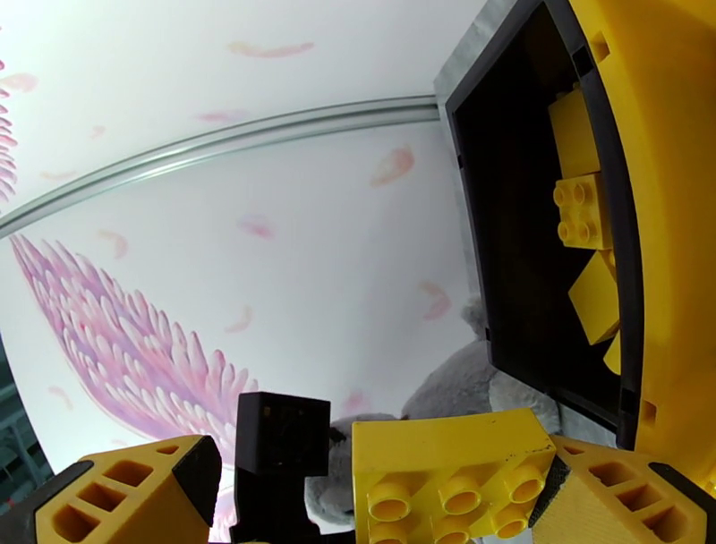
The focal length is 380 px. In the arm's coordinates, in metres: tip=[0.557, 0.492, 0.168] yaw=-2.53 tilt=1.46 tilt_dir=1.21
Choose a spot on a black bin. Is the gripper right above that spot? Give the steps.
Black bin: pixel (529, 223)
Going straight down, the gripper lands at: (597, 404)
Error right in the picture ≈ -0.097 m
Error up in the picture ≈ -0.046 m (measured parallel to the ground, though from here the point appears above the landing spot)
Picture right, in the arm's axes = (cos(yaw), sin(yaw)) = (cos(-2.53), sin(-2.53)) = (-0.819, -0.574)
Picture up, in the arm's axes = (-sin(yaw), cos(yaw)) = (0.574, -0.819)
Move = error right × picture right + error up × picture up = -0.097 × (-0.819, -0.574) + (-0.046) × (0.574, -0.819) = (0.053, 0.093) m
Goal = tip + move = (0.557, 0.492) + (0.053, 0.093) = (0.610, 0.585) m
Distance to move = √(0.053² + 0.093²) = 0.107 m
Lined up (within 0.02 m)? 0.107 ≥ 0.02, so no
